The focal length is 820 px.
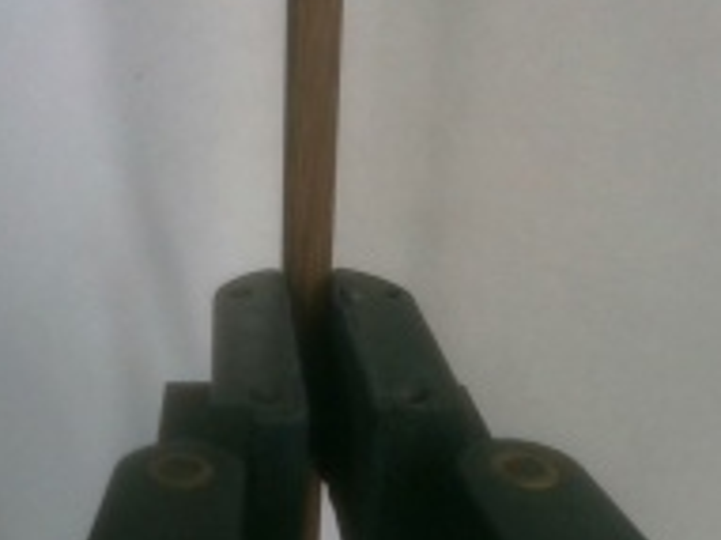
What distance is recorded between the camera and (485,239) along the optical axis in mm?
170

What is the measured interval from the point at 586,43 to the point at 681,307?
58mm

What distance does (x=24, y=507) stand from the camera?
14.8cm

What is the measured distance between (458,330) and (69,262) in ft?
0.254

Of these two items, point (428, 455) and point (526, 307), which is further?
point (526, 307)

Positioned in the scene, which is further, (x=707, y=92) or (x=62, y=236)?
(x=707, y=92)

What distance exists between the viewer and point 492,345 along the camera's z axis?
6.72 inches

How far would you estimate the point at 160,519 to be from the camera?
60mm

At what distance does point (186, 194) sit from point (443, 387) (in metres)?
0.091

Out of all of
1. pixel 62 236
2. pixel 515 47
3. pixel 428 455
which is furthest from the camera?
pixel 515 47

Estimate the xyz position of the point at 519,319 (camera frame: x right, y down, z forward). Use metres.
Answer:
(0.031, 0.010, 0.172)

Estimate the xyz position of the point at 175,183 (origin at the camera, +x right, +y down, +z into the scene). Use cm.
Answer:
(-3.5, -1.7, 15.3)

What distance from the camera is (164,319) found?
15.4 centimetres

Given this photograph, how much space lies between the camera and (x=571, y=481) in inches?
2.73

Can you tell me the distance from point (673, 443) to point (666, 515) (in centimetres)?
1.5

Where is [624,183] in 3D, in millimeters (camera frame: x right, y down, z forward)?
(53, -18, 177)

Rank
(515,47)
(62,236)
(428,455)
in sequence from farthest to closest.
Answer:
(515,47) → (62,236) → (428,455)

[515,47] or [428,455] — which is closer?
[428,455]

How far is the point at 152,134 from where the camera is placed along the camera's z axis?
0.152 metres

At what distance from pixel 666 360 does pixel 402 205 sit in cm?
6.5

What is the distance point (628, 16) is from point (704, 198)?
1.59 inches

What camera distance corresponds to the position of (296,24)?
0.085 meters

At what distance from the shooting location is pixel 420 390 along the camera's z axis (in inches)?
2.96
